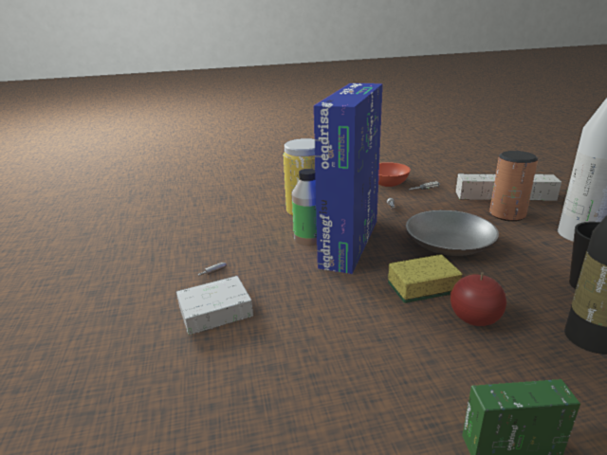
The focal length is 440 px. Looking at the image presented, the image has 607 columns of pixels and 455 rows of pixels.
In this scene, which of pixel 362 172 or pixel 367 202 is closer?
pixel 362 172

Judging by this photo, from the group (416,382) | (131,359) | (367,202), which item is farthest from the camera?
(367,202)

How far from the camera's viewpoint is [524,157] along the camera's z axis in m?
0.791

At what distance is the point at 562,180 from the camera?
1.015m

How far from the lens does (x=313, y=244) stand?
0.776 m

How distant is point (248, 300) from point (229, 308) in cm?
2.8

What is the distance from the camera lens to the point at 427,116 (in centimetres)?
166.7

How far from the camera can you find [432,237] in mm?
779

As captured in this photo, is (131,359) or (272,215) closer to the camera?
(131,359)

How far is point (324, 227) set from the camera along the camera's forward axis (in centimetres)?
66.8

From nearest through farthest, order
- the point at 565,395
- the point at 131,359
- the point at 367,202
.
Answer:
the point at 565,395 → the point at 131,359 → the point at 367,202

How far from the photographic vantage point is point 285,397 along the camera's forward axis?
472mm

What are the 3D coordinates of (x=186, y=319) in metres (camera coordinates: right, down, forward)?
(-0.150, 0.118, 0.559)

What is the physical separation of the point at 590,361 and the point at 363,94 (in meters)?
0.454

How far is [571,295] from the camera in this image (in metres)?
0.618

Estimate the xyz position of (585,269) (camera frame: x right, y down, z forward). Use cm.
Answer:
(32.3, 4.8, 50.0)

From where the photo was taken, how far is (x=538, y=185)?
2.964 ft

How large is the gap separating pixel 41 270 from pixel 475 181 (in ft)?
2.755

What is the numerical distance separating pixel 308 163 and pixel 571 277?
0.466 meters

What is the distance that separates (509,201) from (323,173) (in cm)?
40.3

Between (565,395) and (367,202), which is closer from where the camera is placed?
(565,395)

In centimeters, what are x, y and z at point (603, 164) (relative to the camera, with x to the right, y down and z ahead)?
(47.2, -9.9, 68.7)

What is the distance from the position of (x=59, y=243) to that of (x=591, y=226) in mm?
896
